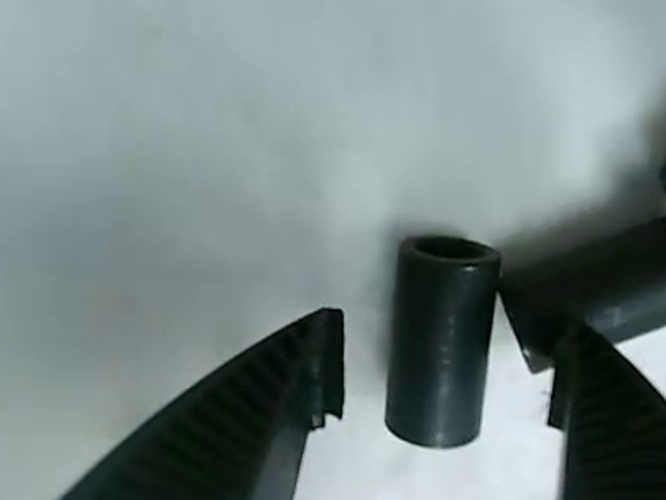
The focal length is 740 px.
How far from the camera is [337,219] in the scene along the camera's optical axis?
0.131 m

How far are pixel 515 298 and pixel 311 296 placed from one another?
37 millimetres

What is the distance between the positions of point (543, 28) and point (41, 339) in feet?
0.343

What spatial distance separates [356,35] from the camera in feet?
0.401

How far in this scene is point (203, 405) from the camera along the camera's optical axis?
0.357ft

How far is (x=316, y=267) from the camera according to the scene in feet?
0.440

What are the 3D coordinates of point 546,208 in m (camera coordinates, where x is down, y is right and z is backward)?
(-0.007, 0.038, -0.129)

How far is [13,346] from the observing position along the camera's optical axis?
0.464ft

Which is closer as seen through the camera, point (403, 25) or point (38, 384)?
point (403, 25)

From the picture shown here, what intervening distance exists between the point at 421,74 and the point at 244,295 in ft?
0.166

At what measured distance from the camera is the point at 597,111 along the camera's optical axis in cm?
12.4

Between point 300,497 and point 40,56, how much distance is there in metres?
0.093

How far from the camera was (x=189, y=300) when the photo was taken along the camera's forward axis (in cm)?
13.7

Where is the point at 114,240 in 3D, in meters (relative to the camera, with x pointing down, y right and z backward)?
(-0.002, -0.038, -0.135)

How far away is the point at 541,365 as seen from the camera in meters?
0.129

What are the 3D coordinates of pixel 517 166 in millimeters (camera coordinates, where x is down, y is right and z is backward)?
(-14, 32, -127)

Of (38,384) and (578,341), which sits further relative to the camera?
(38,384)

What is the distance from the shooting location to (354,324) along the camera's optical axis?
0.137 m
